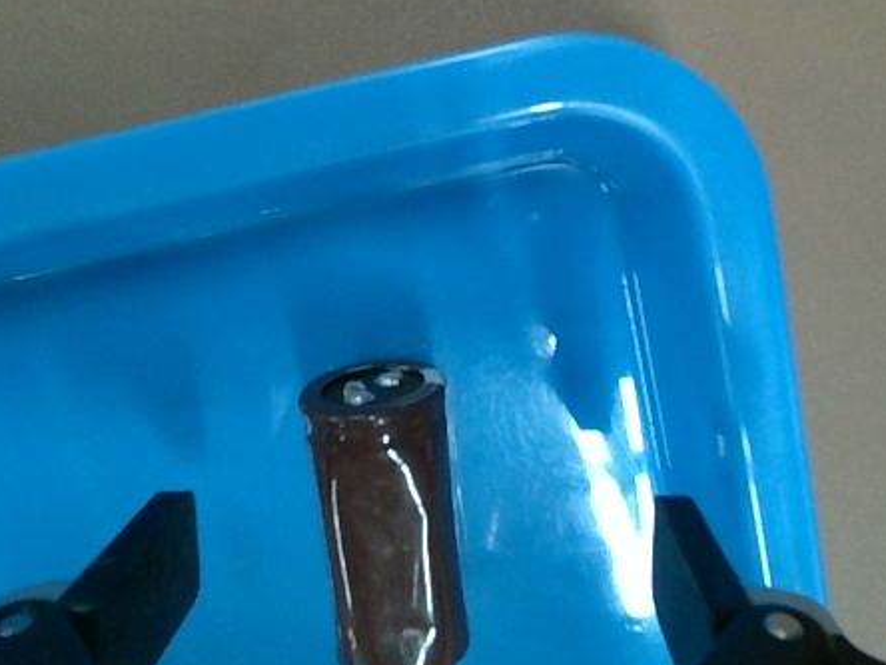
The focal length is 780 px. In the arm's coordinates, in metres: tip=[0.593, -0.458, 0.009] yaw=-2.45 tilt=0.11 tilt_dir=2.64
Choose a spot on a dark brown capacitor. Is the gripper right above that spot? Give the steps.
Dark brown capacitor: pixel (388, 546)
Spot straight below the gripper: (424, 536)
Gap right in the picture ~ -0.007 m
Gap up in the picture ~ 0.006 m
Picture right, in the arm's axes = (cos(yaw), sin(yaw)) = (cos(-2.45), sin(-2.45)) = (-0.770, -0.638)
Picture up, in the arm's axes = (-sin(yaw), cos(yaw)) = (0.638, -0.770)
Move = gap right * picture right + gap up * picture up = -0.007 * (-0.770, -0.638) + 0.006 * (0.638, -0.770) = (0.009, 0.000) m
Target = tip + move = (0.593, -0.458) + (0.009, 0.000) = (0.602, -0.458) m
Length of the move = sqrt(0.009**2 + 0.000**2) = 0.009 m
Lined up (within 0.02 m)? 0.009 < 0.02, so yes
